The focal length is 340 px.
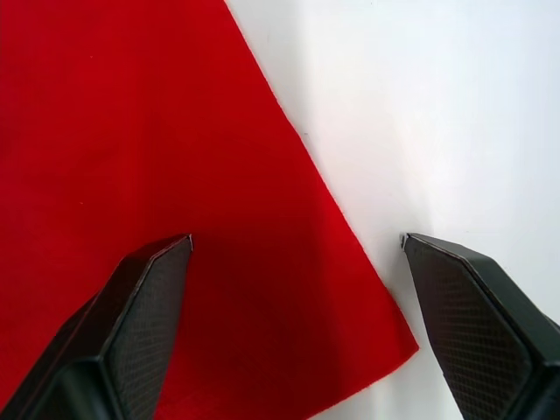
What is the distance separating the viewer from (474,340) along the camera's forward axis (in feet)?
0.22

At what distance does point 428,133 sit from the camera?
0.333 feet

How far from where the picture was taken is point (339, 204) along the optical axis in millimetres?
101

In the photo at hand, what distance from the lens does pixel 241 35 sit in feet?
0.34

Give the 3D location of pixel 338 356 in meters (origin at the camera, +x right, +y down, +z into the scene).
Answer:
(0.016, 0.041, 0.092)

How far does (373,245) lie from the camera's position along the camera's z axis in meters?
0.10

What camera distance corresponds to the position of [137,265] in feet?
0.23

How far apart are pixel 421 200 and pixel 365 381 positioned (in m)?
0.05

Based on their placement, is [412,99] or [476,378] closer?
[476,378]

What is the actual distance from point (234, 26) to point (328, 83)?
33 millimetres

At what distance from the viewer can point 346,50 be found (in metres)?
0.10

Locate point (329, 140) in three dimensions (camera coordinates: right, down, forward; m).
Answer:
(0.015, -0.020, 0.102)

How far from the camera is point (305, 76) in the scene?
0.335 feet

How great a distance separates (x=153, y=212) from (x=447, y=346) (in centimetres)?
8.2

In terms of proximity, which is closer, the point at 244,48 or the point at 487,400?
the point at 487,400

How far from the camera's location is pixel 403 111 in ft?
0.33

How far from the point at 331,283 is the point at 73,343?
6.1cm

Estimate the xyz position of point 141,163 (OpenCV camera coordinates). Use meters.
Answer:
(-0.039, -0.012, 0.096)

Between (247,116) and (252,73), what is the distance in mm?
16

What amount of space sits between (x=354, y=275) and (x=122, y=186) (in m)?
0.07

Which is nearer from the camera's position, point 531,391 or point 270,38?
point 531,391
